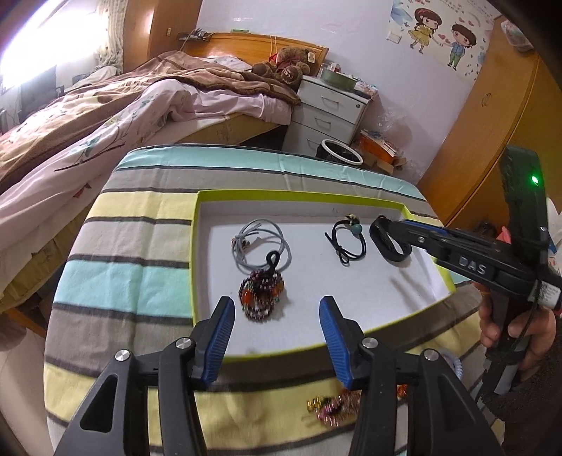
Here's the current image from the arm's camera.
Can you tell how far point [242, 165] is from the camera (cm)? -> 28.5
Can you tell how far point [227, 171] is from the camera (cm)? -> 27.0
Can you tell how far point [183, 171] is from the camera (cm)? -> 25.2
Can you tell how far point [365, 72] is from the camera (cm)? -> 106.5
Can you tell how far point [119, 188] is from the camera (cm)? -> 20.8
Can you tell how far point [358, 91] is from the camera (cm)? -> 92.0
